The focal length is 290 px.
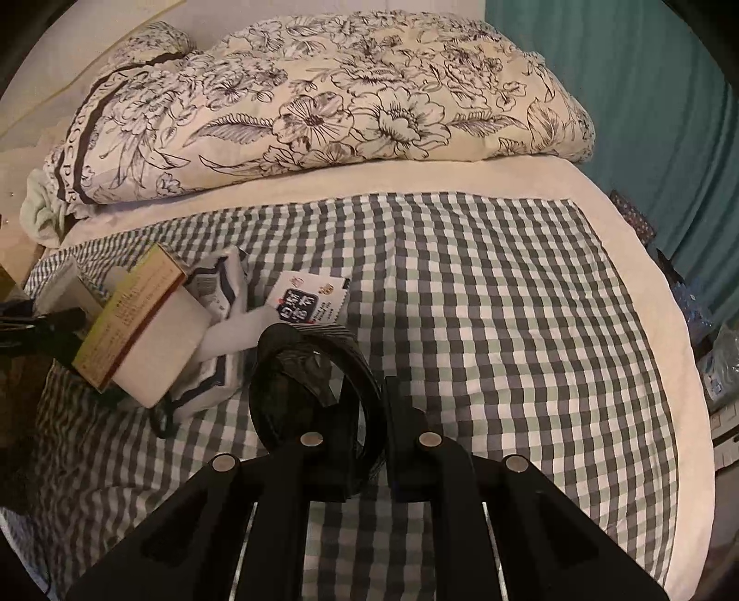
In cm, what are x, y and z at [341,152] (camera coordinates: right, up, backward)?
(-3.7, 20.5, -33.1)

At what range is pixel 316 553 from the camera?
0.109m

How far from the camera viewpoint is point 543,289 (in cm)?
21.2

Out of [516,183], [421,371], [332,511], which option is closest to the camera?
[332,511]

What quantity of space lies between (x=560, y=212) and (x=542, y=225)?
1.43 inches

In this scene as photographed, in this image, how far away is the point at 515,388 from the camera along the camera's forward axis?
0.167 metres

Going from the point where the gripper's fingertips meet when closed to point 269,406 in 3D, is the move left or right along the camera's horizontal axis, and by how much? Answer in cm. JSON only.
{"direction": "left", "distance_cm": 4.0}

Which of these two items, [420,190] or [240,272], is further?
[420,190]

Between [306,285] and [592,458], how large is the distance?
0.255 meters

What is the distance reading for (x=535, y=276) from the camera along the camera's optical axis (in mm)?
221

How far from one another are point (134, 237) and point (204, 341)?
325 millimetres

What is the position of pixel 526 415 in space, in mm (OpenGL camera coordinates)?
(101, -68, -155)

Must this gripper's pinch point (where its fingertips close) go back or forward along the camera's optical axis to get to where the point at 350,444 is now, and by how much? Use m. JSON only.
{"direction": "back", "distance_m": 0.054}

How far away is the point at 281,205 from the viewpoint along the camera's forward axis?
301mm

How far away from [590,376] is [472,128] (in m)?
0.343

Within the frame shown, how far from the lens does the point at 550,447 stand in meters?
0.140

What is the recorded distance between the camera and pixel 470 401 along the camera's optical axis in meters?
0.167

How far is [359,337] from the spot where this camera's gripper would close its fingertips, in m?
0.073

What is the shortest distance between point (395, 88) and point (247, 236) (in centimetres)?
27.3

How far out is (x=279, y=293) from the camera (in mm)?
223

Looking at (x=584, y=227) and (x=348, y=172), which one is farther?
(x=348, y=172)

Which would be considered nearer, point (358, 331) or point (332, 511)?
point (332, 511)

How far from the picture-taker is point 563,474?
0.128 meters

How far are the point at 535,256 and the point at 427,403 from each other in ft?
0.576

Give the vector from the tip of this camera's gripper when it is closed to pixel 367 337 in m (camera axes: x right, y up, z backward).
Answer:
(-0.002, 0.018, -0.070)

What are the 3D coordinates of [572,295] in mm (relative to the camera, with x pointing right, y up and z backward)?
(180, 13, -206)

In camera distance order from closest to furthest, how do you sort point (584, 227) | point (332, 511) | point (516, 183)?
1. point (332, 511)
2. point (584, 227)
3. point (516, 183)
